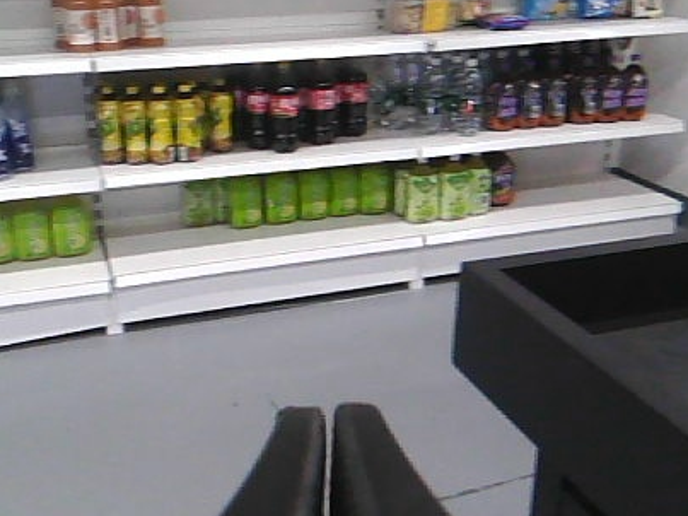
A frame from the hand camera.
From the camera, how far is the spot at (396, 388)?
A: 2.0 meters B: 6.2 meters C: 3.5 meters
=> A
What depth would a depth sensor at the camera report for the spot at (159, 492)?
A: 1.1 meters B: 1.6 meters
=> B
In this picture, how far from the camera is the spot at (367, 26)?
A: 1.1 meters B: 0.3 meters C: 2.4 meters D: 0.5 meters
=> C
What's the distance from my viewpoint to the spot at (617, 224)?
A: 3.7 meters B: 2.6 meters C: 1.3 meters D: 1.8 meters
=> B
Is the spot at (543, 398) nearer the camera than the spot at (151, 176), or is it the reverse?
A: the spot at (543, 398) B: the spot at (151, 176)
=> A
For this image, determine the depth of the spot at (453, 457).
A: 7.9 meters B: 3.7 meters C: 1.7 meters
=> C
